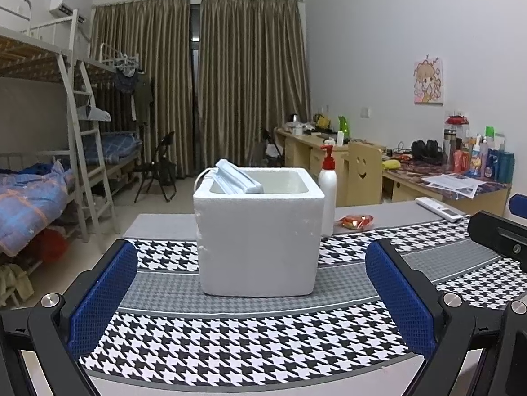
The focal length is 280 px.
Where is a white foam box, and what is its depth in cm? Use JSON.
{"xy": [259, 243], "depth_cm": 35.6}
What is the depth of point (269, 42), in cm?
382.1
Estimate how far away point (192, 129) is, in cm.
401.3
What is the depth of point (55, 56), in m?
1.57
